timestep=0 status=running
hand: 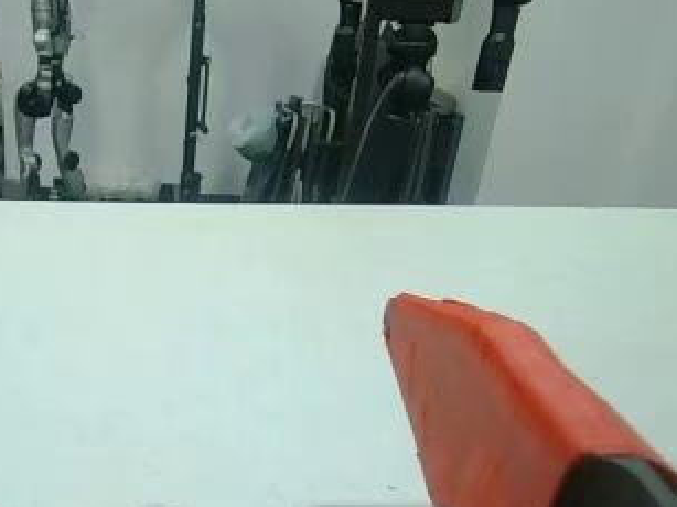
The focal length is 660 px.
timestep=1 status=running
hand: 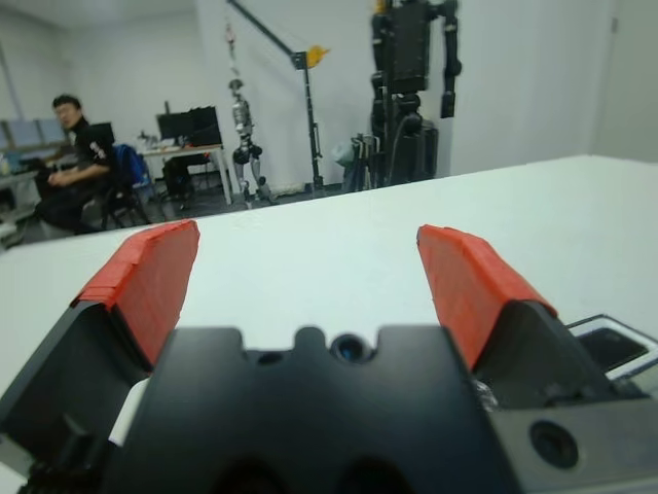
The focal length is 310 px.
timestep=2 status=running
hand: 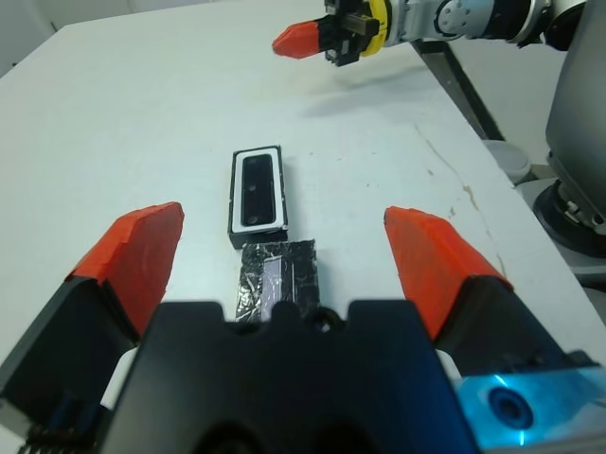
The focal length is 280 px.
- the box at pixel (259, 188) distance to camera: 25.2 cm
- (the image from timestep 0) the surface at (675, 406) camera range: 36.9 cm
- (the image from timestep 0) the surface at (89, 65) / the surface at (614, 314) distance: 223.4 cm
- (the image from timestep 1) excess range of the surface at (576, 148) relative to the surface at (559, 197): 202.2 cm
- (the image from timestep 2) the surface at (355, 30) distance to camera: 30.3 cm
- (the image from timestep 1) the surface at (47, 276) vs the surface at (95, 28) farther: the surface at (95, 28)
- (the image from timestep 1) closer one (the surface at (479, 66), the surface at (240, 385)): the surface at (240, 385)
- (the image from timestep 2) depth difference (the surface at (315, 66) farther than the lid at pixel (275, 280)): 22.7 cm
